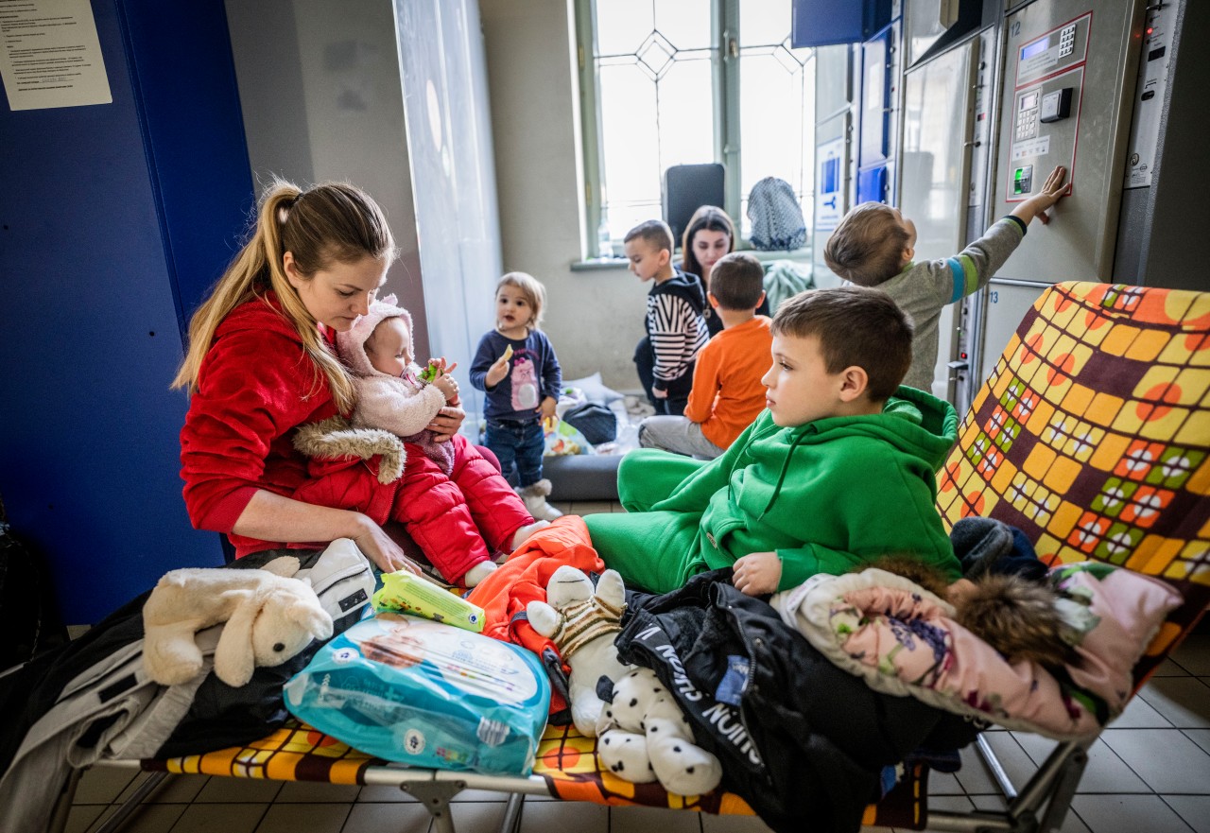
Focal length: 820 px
The diaper package appears at a camera distance of 1.2 m.
As far as I can tell, the woman in red jacket @ (x=282, y=371) is 1.5 m from the camera.
Depth-wise, of the spot at (x=93, y=510) and the spot at (x=783, y=673), the nearer is the spot at (x=783, y=673).
A string stretched from the diaper package @ (x=424, y=695) to the woman in red jacket @ (x=282, y=371) would measure 0.7 m.
From the viewpoint of this photo, the spot at (x=265, y=256) is 1.6 m away.
The spot at (x=783, y=673) and the spot at (x=816, y=383) sit about 0.5 m from each other.
The distance between the lens and the spot at (x=816, y=383) is 1.4 m.
